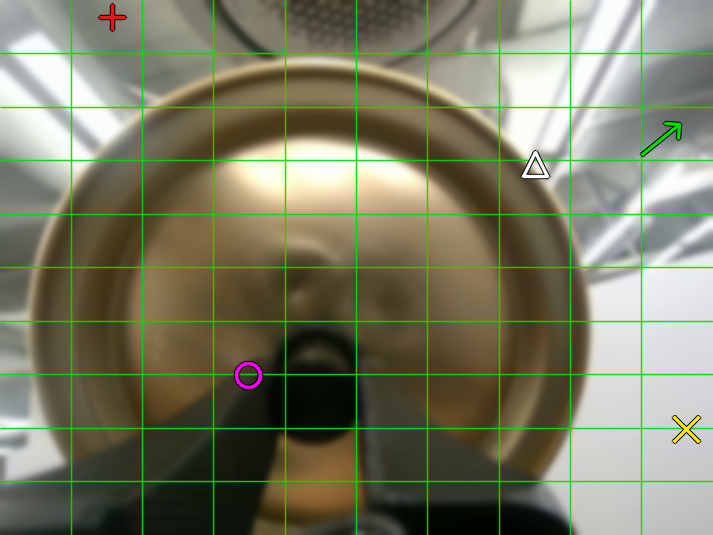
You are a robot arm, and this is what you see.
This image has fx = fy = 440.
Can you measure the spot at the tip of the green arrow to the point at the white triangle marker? Approximately 111.9 cm.
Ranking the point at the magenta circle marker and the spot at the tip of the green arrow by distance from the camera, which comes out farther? The spot at the tip of the green arrow.
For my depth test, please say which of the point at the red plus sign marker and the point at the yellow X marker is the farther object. The point at the red plus sign marker.
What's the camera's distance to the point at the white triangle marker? Approximately 247.5 cm.
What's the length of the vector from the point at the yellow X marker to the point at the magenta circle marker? Approximately 54.7 cm.
